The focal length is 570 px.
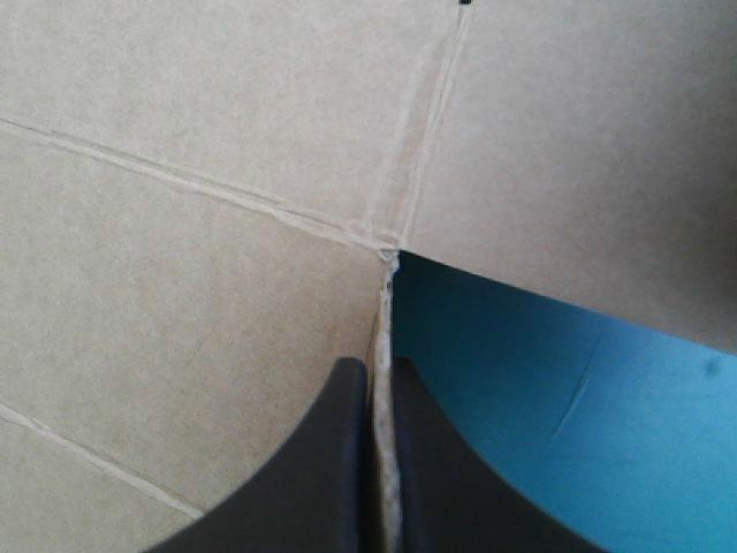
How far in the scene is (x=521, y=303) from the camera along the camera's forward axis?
0.184m

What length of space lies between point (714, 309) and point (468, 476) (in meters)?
0.131

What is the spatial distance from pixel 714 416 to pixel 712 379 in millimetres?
11

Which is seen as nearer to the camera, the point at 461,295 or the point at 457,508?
the point at 457,508

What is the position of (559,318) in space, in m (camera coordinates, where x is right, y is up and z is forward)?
(0.061, -0.022, 0.182)

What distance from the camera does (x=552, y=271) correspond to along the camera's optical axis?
7.12 inches

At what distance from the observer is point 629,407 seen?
0.587ft

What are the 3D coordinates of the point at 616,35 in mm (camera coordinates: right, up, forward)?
(73, 63, 169)

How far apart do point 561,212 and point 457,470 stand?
0.119 meters

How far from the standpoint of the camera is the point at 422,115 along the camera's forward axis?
7.35 inches

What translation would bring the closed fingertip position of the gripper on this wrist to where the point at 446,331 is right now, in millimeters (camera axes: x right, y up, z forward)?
(25, 5, 68)

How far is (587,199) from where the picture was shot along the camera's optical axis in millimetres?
176

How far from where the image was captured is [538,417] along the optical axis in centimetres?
18.5

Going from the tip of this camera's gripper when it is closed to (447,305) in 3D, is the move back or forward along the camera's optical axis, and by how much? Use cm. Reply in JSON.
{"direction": "forward", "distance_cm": 6.7}

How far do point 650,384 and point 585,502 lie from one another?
0.044 meters

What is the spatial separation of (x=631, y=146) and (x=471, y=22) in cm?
6.2

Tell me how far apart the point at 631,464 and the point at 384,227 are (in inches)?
4.25

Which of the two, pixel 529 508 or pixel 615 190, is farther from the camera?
pixel 615 190

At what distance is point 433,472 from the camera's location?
77 mm

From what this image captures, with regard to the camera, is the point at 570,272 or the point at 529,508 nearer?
the point at 529,508

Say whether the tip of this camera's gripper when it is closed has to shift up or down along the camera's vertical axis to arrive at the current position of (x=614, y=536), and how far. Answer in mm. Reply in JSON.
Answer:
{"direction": "down", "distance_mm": 59}

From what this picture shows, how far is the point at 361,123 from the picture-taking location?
0.191m

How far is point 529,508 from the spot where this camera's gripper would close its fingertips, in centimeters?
5.6

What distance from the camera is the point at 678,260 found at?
17.2 cm

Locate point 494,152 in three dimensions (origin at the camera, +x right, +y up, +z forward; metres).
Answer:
(0.041, 0.031, 0.182)
